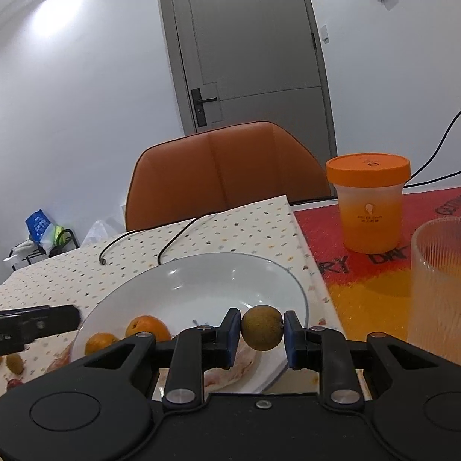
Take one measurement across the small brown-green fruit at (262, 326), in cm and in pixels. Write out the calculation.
True span ≈ 2.1 cm
Edge pixels: (262, 305), (262, 351)
Span in pixels = 351 − 305 = 46 px
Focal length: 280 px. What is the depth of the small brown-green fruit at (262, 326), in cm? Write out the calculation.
Distance = focal length × true span ÷ span in pixels = 280 × 2.1 ÷ 46 = 12.8 cm
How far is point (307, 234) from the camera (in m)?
0.386
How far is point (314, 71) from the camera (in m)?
1.370
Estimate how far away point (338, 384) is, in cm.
6.2
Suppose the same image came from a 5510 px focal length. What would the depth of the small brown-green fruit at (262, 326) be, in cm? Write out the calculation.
Distance = focal length × true span ÷ span in pixels = 5510 × 2.1 ÷ 46 = 251.5 cm
